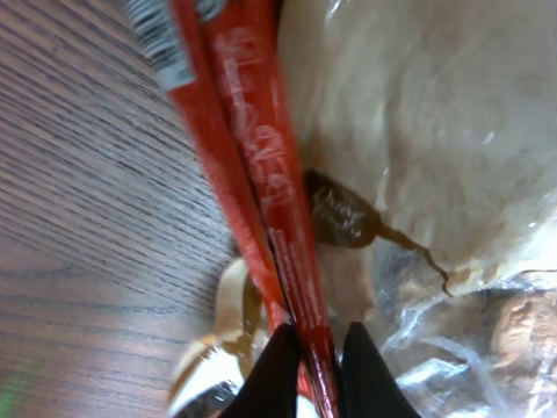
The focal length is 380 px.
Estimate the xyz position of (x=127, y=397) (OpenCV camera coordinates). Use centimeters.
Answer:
(-6.5, 8.1, 16.8)

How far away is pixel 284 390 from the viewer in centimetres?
6.4

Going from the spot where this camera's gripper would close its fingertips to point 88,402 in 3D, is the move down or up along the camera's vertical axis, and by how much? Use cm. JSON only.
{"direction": "down", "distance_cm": 5.0}

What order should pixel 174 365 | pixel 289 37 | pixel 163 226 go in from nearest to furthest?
pixel 289 37, pixel 163 226, pixel 174 365

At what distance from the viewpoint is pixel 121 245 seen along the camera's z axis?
11.7 cm

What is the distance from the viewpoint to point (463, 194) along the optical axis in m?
0.093

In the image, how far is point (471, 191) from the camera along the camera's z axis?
3.62 inches

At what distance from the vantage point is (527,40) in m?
0.075

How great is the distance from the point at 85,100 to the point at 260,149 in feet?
0.140

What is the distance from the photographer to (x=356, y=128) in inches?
3.47

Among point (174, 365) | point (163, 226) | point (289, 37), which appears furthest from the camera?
point (174, 365)

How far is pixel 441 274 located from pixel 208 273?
71 millimetres

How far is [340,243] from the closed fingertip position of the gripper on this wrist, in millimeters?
27

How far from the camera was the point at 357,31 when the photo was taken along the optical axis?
78 millimetres

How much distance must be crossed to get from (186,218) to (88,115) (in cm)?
3.5

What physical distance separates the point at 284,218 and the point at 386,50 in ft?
0.142

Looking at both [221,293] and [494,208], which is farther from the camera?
[221,293]

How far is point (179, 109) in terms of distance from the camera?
90mm

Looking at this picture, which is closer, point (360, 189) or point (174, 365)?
point (360, 189)

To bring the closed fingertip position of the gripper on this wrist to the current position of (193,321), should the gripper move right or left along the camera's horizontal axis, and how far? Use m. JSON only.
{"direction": "left", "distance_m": 0.038}

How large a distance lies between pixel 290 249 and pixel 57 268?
0.262 feet

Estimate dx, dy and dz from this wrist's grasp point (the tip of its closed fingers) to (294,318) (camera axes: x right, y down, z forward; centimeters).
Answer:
(-0.5, -0.8, -0.5)

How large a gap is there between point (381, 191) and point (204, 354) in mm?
93

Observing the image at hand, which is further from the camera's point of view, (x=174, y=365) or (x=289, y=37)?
(x=174, y=365)

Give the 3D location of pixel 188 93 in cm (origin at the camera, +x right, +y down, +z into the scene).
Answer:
(-1.9, -2.5, 8.3)

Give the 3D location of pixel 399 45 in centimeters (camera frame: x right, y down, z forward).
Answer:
(2.6, -3.5, 7.8)

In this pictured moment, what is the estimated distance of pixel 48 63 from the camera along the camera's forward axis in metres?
0.087
